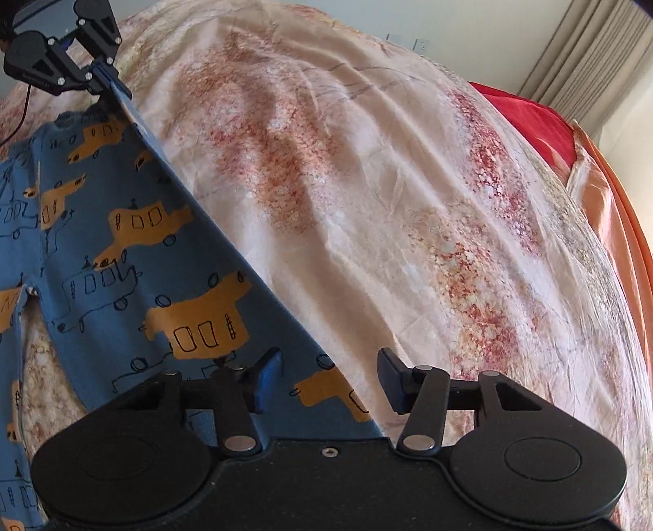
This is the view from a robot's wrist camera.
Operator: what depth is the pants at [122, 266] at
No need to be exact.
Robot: Roughly 18 cm.
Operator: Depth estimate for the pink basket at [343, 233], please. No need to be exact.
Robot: This image doesn't seem to have a pink basket in it.
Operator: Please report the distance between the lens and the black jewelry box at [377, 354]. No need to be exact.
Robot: There isn't a black jewelry box in this view.
